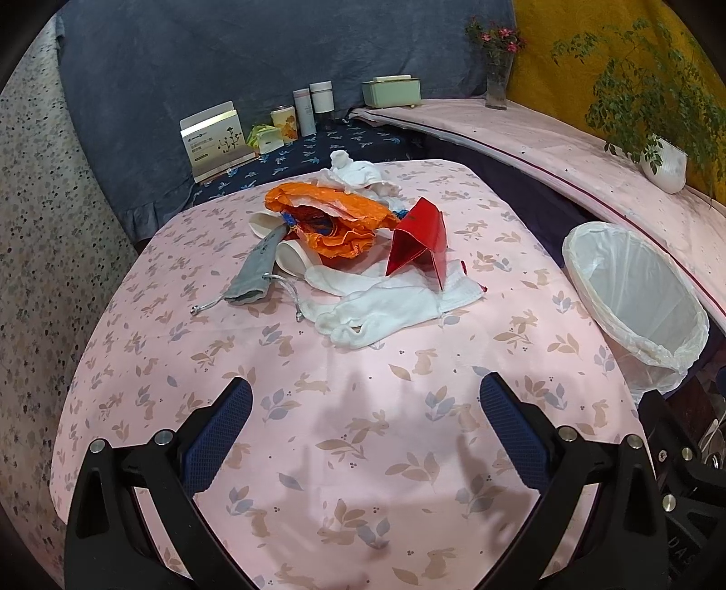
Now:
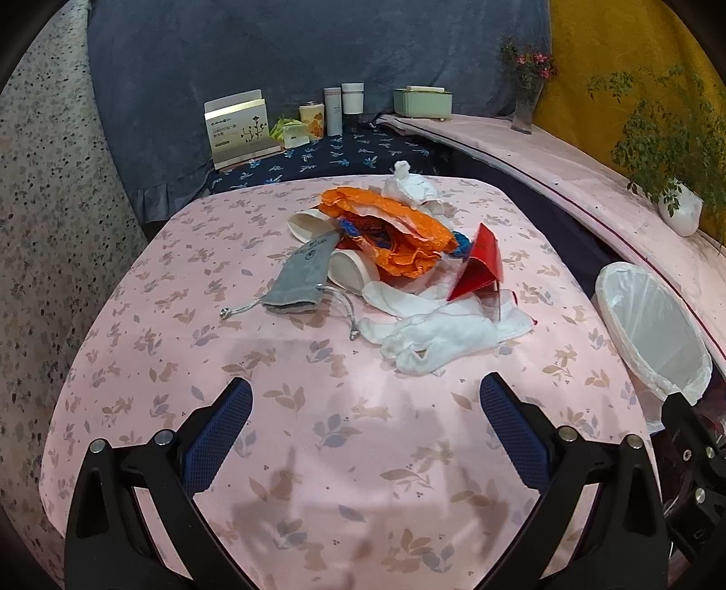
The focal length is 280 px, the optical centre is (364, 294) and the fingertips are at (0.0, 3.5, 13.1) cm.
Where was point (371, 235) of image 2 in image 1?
[312, 224]
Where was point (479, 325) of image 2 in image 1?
[418, 296]
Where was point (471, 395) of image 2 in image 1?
[410, 366]
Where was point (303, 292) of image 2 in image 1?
[252, 283]
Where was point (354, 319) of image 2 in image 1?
[297, 302]
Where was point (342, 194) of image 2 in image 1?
[281, 190]
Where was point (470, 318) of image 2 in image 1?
[408, 290]
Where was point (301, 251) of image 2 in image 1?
[258, 247]
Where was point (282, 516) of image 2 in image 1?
[233, 484]
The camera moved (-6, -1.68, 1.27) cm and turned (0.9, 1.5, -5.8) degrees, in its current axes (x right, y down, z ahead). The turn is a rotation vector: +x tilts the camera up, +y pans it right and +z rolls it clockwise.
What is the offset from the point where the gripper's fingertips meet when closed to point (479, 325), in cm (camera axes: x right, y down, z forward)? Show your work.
In image 1: (418, 296)
Lens distortion: too large to triangulate
Depth ≈ 22.5 cm
Right of the camera ≈ 10.0 cm
Down from the camera ≈ 2.6 cm
From the fingertips = (right, down, depth) - fingertips = (10.0, 2.6, 22.5) - (0.0, 3.5, 13.1) = (10.0, -0.9, 9.4) cm
Is that point where the fingertips would close? no
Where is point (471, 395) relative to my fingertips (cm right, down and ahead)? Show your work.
In image 1: (410, 366)
Lens distortion: too large to triangulate
Depth ≈ 20.1 cm
Right of the camera ≈ 8.6 cm
Down from the camera ≈ 8.0 cm
From the fingertips = (right, down, depth) - fingertips = (8.6, 8.0, 20.1) - (0.0, 3.5, 13.1) = (8.6, 4.5, 7.0) cm
Is that point where the fingertips would close? no
